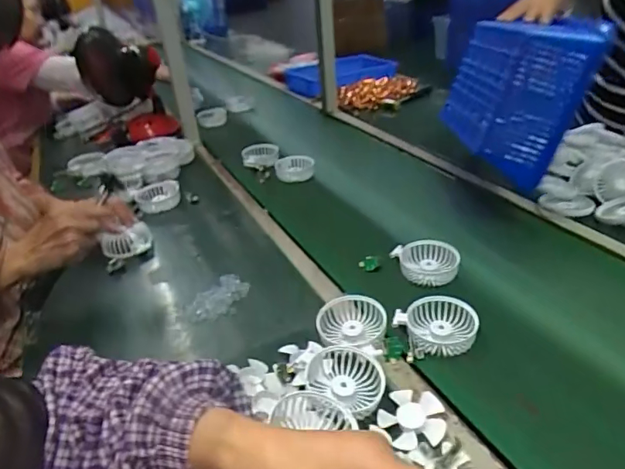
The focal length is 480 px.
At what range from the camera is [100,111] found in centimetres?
162.3

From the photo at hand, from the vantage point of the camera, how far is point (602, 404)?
0.554 metres

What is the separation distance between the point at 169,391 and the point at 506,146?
0.783m

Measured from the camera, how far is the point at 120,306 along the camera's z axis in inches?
33.18

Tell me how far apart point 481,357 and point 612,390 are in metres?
0.148

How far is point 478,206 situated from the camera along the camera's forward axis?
109.0 centimetres

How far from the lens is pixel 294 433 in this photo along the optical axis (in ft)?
0.906

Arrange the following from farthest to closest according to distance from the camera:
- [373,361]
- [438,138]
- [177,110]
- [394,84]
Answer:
[394,84], [177,110], [438,138], [373,361]

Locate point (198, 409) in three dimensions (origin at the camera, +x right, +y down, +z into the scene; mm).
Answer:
(-74, 114, 313)

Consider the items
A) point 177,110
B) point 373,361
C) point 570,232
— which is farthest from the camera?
point 177,110

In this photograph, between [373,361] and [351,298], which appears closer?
[373,361]

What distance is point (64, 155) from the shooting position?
1.537m

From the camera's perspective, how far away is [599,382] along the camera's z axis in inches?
22.60

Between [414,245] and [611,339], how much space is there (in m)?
0.305

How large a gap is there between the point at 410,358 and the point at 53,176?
1123mm

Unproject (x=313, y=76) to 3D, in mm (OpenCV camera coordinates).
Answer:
(5, -616, 1869)

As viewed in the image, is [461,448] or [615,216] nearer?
[461,448]

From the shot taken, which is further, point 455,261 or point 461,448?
point 455,261

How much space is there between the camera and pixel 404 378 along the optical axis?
1.918 feet

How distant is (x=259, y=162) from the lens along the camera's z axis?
48.19 inches

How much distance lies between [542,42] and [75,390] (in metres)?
0.826

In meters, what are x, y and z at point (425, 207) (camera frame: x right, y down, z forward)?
(0.299, -0.071, 1.274)

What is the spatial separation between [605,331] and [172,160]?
3.118 feet
